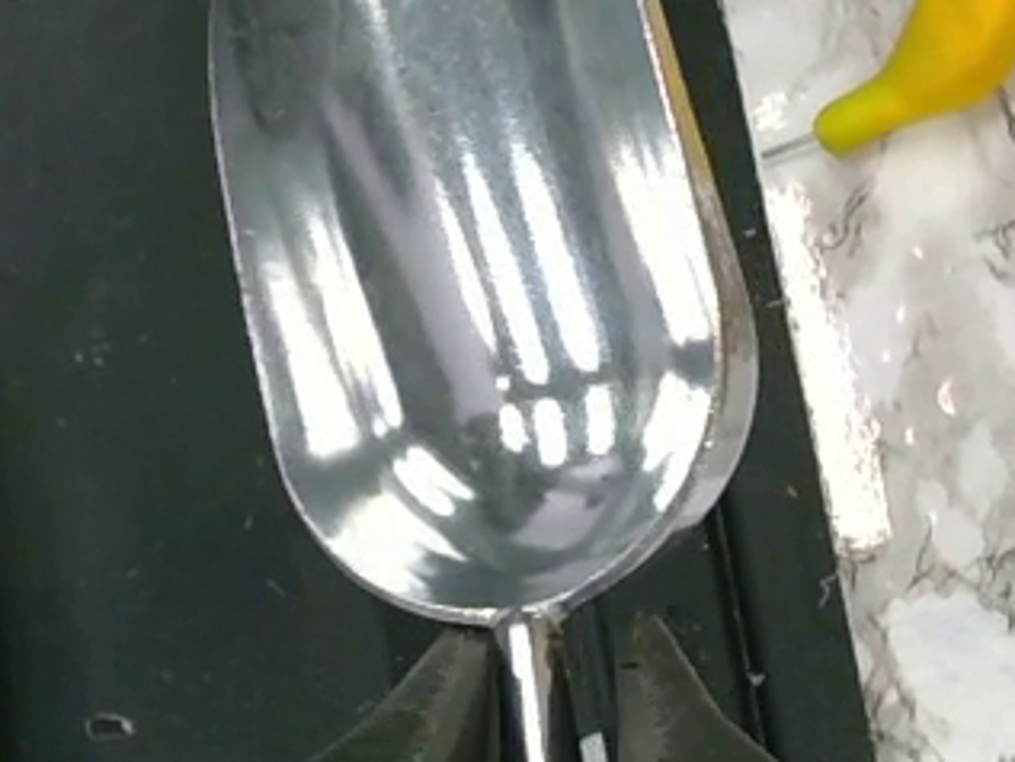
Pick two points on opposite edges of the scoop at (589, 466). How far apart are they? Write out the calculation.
Real size ≈ 5.0 cm
Edges: (325, 546), (751, 418)
Apparent size = √((751 - 325)² + (546 - 418)²) = 445 px
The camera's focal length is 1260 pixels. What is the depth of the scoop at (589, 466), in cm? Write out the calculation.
Distance from the camera = focal length × real size / apparent size = 1260 × 5.0 / 445 = 14.2 cm
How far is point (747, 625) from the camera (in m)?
0.391
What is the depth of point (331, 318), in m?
0.152
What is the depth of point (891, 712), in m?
0.367
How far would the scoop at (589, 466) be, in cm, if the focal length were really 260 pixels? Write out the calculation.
Distance from the camera = focal length × real size / apparent size = 260 × 5.0 / 445 = 2.9 cm
